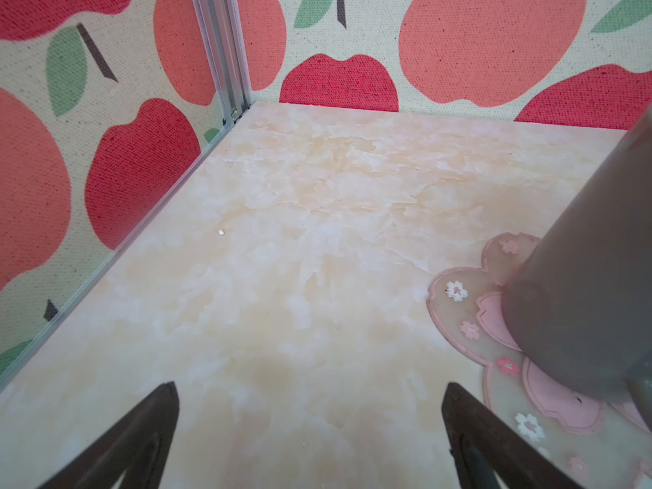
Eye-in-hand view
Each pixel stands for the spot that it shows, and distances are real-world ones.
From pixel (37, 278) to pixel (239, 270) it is 17.2cm.
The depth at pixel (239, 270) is 20.5cm.
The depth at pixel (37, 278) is 21.2cm.
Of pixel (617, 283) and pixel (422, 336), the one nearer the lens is pixel (617, 283).
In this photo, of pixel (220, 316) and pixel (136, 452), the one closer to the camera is pixel (136, 452).
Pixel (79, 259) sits 24.3cm from the camera.
